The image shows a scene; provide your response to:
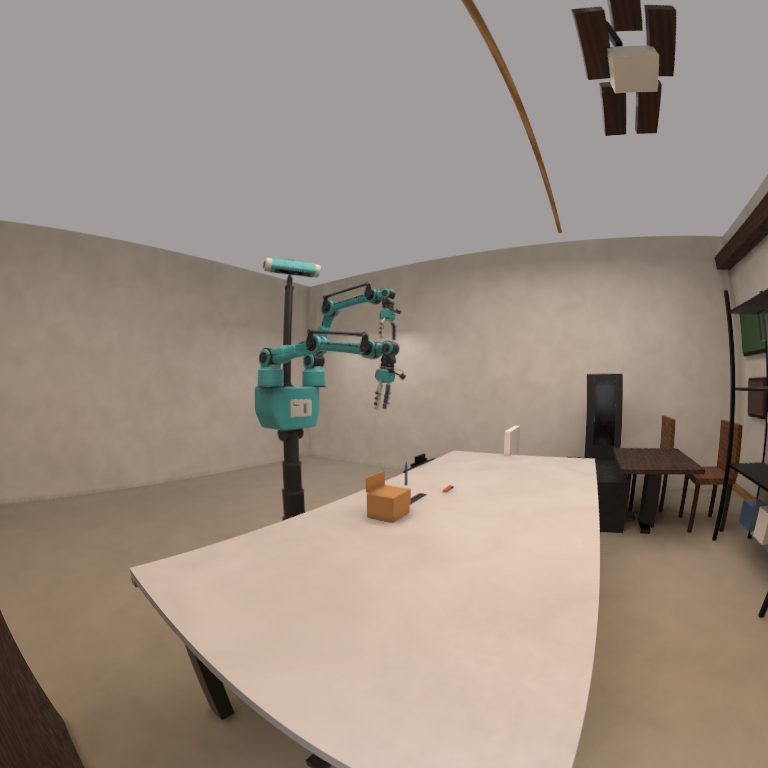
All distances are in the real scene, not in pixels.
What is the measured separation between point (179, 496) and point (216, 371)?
1.991 meters

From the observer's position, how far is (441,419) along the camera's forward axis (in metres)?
4.980

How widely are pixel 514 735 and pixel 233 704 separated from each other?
1.267 meters

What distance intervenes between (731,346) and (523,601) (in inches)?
108.46

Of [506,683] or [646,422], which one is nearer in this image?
[506,683]

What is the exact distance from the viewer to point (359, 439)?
579.2 centimetres

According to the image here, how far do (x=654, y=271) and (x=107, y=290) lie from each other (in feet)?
22.711

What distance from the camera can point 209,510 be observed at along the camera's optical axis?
322.3 cm

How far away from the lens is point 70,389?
292.8cm

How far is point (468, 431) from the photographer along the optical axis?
4751 mm

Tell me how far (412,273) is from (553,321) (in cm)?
228.8

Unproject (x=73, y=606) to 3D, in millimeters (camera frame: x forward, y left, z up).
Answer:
(1174, 1882, -1348)

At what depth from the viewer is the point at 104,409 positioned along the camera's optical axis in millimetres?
3318

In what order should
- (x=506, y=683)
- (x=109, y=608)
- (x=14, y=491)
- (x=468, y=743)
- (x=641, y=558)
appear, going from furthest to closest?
(x=14, y=491) > (x=641, y=558) > (x=109, y=608) > (x=506, y=683) > (x=468, y=743)

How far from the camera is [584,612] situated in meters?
0.662

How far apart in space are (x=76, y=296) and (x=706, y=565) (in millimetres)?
6698

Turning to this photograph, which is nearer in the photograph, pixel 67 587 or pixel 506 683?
pixel 506 683

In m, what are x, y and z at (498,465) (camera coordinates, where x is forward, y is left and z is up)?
(2.418, -0.845, -0.602)

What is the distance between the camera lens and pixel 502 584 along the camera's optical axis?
34.46 inches

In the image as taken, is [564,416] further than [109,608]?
Yes

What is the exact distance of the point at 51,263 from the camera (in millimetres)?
2584

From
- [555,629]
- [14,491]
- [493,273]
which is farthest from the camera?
[493,273]

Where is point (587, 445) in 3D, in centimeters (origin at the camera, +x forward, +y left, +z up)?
(336.1, -226.3, -68.4)
